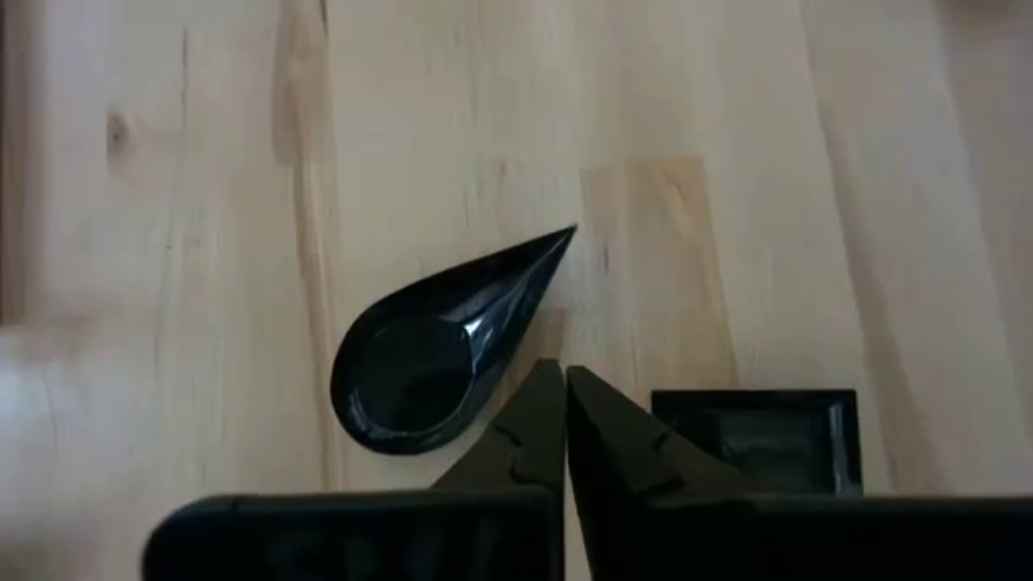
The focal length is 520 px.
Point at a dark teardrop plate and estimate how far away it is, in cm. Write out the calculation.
Pixel: (428, 346)
Opposite edges: (391, 294), (509, 357)
Size in pixels = sqrt((509 - 391)^2 + (357 - 294)^2) = 134 px
True size ≈ 4.3 cm
Depth = focal length * true size / size in pixels = 520 * 4.3 / 134 = 16.7 cm
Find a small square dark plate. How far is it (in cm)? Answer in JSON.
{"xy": [783, 434], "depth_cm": 16.1}
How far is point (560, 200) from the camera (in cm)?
18.3
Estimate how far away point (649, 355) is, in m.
0.18
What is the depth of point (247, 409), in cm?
18.1
